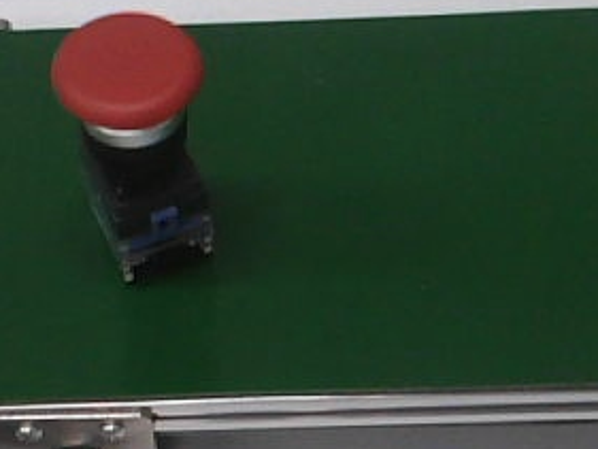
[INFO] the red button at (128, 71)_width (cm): 3.8
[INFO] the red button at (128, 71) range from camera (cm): 26.3
